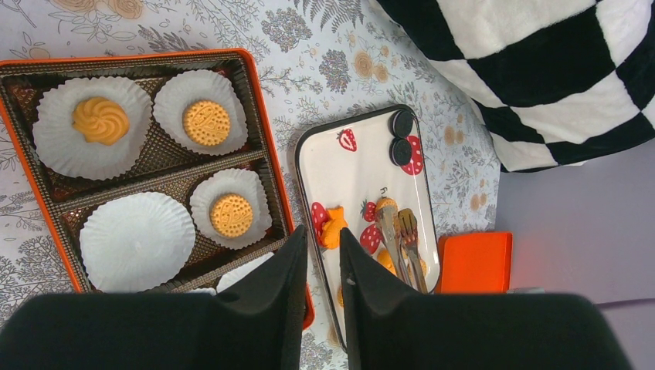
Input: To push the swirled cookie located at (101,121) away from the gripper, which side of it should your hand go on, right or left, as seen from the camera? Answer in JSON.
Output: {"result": "right"}
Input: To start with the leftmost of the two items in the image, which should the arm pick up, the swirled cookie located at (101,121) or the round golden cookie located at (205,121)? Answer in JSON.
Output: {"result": "the swirled cookie"}
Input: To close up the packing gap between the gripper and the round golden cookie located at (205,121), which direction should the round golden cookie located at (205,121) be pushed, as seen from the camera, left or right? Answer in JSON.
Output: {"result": "right"}
